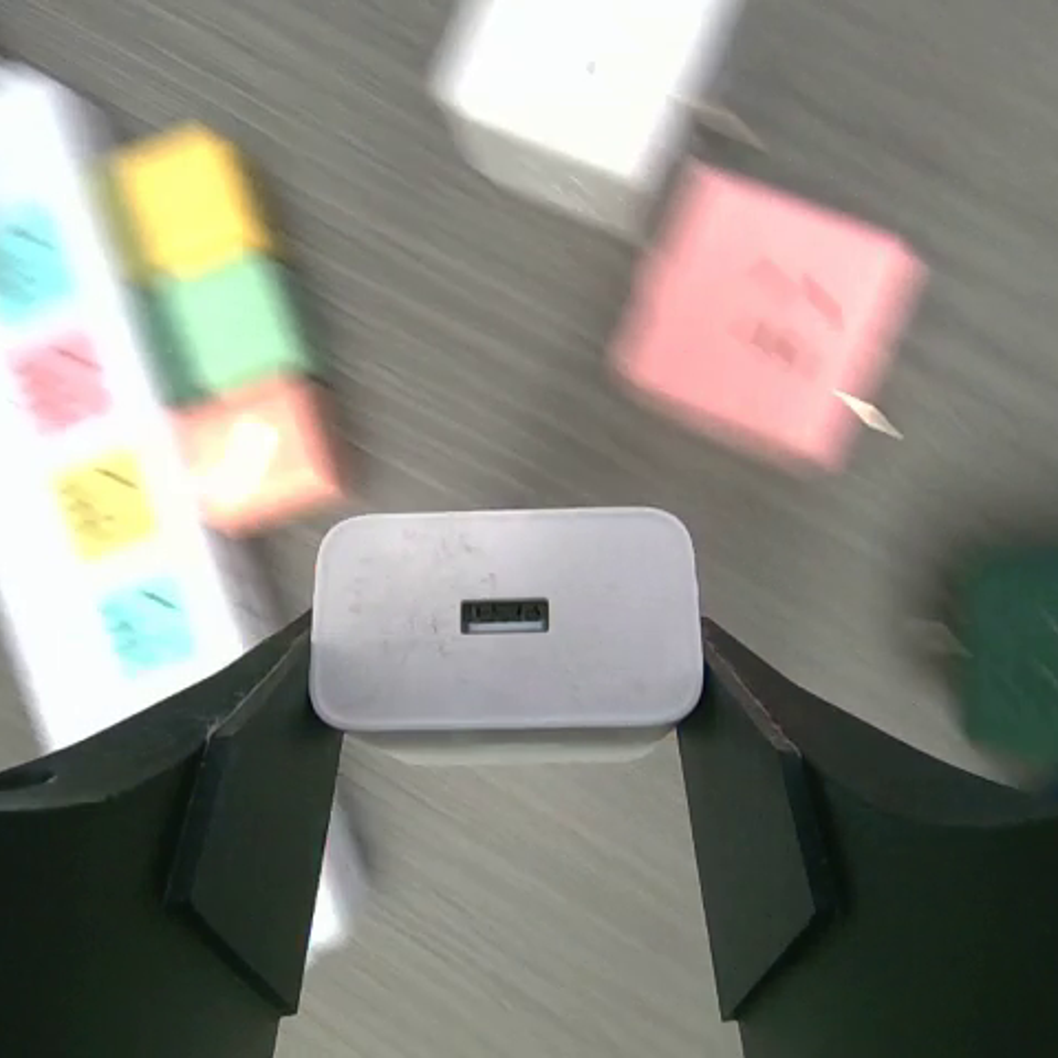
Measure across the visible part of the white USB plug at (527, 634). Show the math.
Actual size ≈ 5.3 cm
Endpoints: (310, 638), (698, 632)
Apparent size = √((698 - 310)² + (638 - 632)²) = 388 px
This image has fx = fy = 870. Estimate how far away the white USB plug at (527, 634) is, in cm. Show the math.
Depth = focal length · actual size / apparent size = 870 · 5.3 / 388 = 11.9 cm
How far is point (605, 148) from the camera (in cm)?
22.4
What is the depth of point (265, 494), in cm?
27.1
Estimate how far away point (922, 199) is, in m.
0.268
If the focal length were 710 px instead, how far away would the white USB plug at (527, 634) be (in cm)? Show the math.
Depth = focal length · actual size / apparent size = 710 · 5.3 / 388 = 9.7 cm
